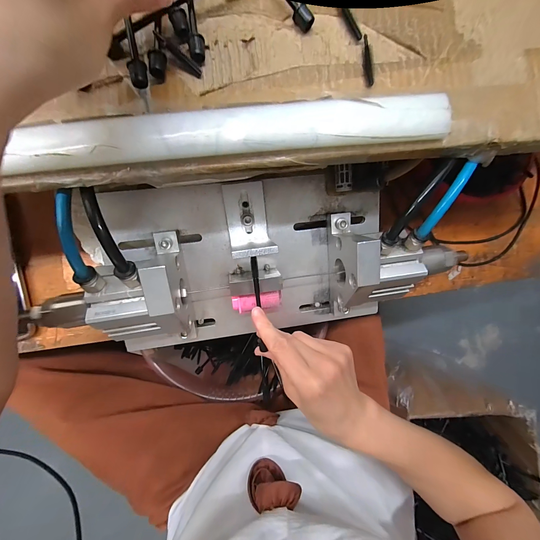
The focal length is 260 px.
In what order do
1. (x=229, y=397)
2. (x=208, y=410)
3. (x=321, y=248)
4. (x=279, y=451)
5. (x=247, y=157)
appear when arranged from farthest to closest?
(x=229, y=397) > (x=208, y=410) > (x=279, y=451) > (x=321, y=248) > (x=247, y=157)

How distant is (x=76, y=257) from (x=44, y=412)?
0.989ft

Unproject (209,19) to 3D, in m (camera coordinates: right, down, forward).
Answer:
(-0.039, -0.164, 0.170)

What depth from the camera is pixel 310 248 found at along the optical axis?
0.272 meters

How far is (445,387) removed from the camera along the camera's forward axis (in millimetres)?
665

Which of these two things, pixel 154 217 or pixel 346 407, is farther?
pixel 154 217

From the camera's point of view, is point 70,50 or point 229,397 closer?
point 70,50

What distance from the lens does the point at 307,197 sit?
0.850ft

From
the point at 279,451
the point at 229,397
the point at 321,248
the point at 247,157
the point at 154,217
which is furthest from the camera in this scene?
the point at 229,397

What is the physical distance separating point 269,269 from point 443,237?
0.748 ft

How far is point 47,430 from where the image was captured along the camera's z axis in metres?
0.338

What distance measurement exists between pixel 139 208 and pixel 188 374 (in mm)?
342

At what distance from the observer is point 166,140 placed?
15.3cm

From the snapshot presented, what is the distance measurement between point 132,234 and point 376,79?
23.0 cm

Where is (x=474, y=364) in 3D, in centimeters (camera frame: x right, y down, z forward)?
(88.8, 41.1, 113.3)

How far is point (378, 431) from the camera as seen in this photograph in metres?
0.241

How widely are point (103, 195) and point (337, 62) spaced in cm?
22.2

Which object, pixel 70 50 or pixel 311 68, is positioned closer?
pixel 70 50

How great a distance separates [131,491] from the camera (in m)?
0.359

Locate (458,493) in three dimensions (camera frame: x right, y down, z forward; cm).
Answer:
(18.4, 21.7, 25.3)

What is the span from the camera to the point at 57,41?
0.286 ft

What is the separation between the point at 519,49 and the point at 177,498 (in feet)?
1.935

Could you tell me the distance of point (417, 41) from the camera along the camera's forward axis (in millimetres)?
177
